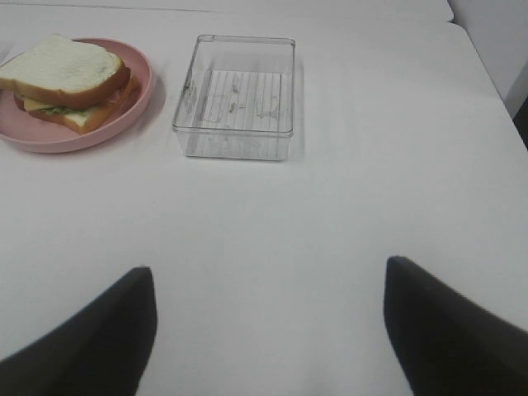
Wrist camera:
In this picture, the sandwich is left of the gripper or right? left
Teleop check: in the wrist view, should I jog up or down to line up with the sandwich, and how far, in cm? up by 0.9 centimetres
Would the hand remain short of the sandwich following a 97 centimetres forward move along its axis? no
